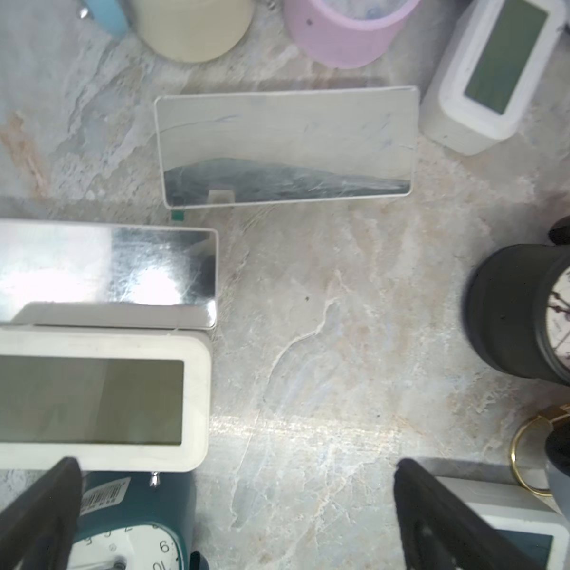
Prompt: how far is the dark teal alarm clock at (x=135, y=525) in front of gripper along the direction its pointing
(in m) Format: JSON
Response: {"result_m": 0.035}

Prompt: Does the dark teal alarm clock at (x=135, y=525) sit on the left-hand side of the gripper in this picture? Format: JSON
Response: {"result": true}

